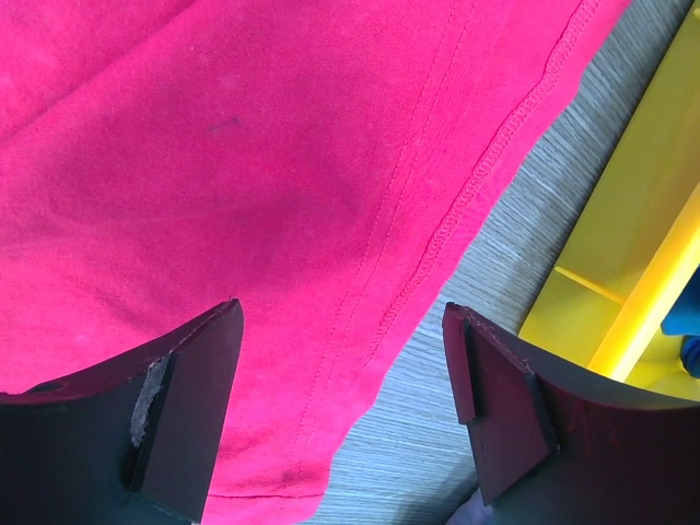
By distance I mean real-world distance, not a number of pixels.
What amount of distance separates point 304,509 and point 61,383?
0.18 m

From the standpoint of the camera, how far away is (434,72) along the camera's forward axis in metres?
0.16

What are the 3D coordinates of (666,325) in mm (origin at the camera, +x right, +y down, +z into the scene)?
(174, 35, 234)

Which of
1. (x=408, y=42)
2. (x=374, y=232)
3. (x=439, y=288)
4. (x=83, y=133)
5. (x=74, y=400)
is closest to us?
(x=74, y=400)

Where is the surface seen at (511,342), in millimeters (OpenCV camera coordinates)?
(39, 20, 105)

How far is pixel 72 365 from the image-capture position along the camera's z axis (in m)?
0.15

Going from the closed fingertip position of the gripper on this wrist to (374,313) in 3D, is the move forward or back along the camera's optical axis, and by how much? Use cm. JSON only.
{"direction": "forward", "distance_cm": 4.2}

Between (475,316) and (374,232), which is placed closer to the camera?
(475,316)

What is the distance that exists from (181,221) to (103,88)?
0.149ft

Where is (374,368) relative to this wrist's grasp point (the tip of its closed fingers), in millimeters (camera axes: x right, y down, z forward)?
(14, 33, 56)

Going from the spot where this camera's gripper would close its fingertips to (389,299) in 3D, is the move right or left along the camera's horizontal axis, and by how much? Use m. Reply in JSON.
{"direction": "right", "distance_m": 0.020}

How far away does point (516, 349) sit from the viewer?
0.10 metres

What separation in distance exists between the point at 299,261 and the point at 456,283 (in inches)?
3.24

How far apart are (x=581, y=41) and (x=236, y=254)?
166mm

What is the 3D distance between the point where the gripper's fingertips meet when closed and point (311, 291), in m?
0.03

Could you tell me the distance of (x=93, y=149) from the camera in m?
0.13

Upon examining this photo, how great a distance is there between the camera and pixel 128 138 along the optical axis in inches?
5.23

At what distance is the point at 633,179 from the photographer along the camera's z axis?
0.646ft

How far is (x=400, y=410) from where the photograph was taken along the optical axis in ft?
0.75

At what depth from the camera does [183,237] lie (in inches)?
5.82

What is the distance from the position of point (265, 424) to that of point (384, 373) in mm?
61

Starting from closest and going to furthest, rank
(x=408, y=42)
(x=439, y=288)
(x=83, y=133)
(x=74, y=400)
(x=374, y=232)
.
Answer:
(x=74, y=400) < (x=83, y=133) < (x=408, y=42) < (x=374, y=232) < (x=439, y=288)

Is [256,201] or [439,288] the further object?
[439,288]

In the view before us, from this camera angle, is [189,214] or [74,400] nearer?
[74,400]

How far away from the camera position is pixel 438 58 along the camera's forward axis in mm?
157

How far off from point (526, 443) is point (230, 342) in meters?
0.09

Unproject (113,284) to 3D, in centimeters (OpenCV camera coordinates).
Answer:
(-8.2, 0.8, 14.6)
